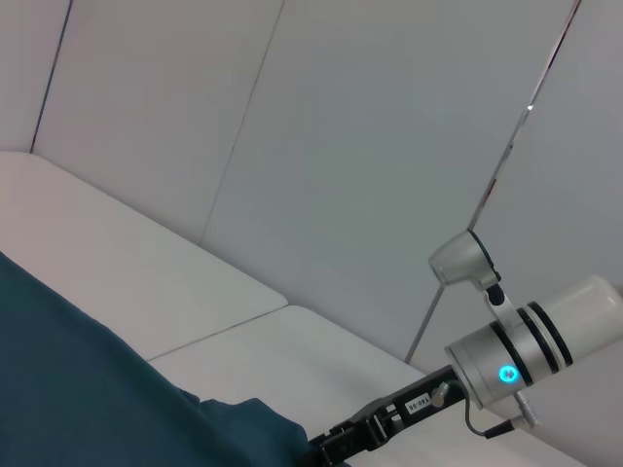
[request] How far into the scene is the spot at (498,204), counting from the camera (centimeters)?
[reply] 78.0
[request] What depth does the camera see the spot at (500,123) at (centimeters)?
[reply] 76.8
[request] Work out how far the spot at (313,182) is from the camera's viewpoint. Use centimeters.
[reply] 88.9
[request] Let me check the distance from the spot at (313,182) to the spot at (464,217). Use centimeters.
[reply] 22.7
[request] Camera-to-spot at (447,197) range (centimeters)?
[reply] 80.7
[request] So is the spot at (480,48) further from the camera than 200 centimetres, would you say?
[reply] Nope
[request] What's the depth of the spot at (583,224) in this frame (centimeters)?
[reply] 74.1
[request] In this picture, how far from the camera is the spot at (464,217) (centimeters)?
[reply] 80.0
